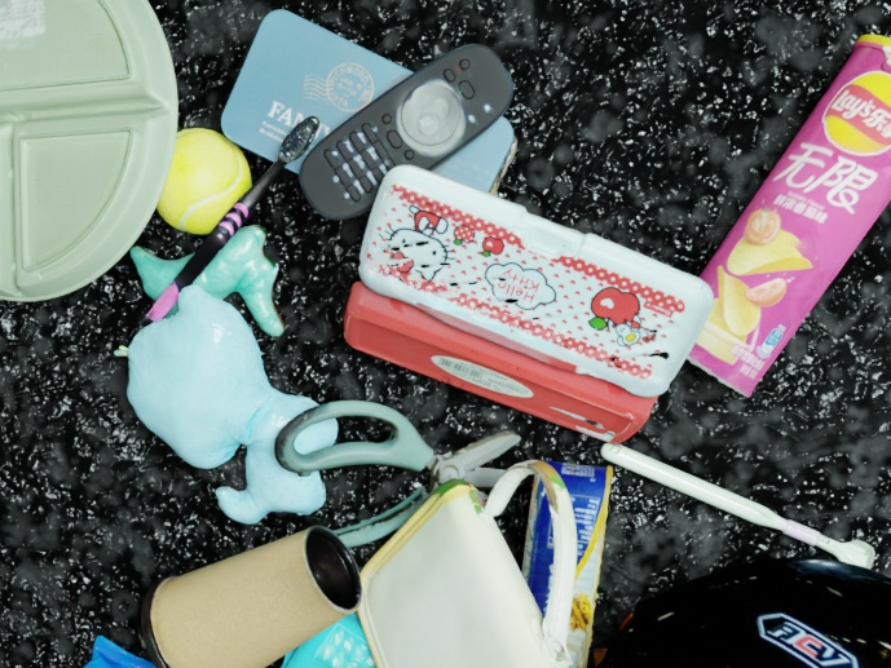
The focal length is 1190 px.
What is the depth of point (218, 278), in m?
0.77
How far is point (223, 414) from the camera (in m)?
0.76
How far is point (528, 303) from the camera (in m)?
0.68
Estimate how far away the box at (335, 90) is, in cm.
73.7
